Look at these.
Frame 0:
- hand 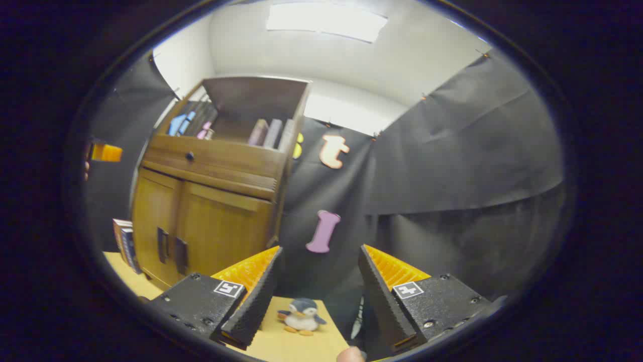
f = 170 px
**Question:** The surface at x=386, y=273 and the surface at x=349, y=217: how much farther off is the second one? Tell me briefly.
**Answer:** Something like 97.0 cm.

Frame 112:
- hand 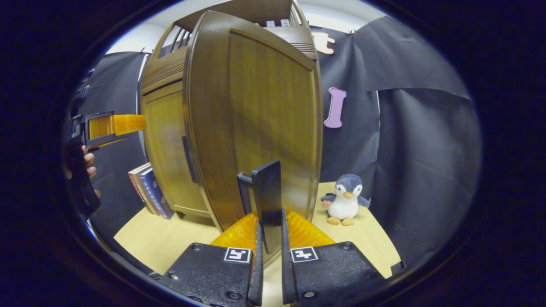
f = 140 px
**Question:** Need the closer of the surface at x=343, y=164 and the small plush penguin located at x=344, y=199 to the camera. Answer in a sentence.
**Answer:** The small plush penguin located at x=344, y=199 is nearer.

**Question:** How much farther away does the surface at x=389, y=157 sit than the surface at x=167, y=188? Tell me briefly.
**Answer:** Roughly 28.5 cm.

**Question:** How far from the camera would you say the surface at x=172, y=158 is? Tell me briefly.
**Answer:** Estimated at 37.1 cm.

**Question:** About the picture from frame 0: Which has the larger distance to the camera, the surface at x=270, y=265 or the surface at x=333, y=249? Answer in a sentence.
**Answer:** The surface at x=333, y=249 is the farther one.

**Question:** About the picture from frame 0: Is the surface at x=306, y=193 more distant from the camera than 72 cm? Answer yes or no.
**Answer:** yes

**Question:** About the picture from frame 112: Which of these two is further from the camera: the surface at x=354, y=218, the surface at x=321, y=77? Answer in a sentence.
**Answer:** The surface at x=321, y=77 is the farther one.

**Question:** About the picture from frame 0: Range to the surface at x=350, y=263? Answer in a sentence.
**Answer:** It's 98.1 cm away.

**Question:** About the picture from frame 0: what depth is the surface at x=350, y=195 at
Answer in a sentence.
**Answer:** It's about 110.7 cm away.

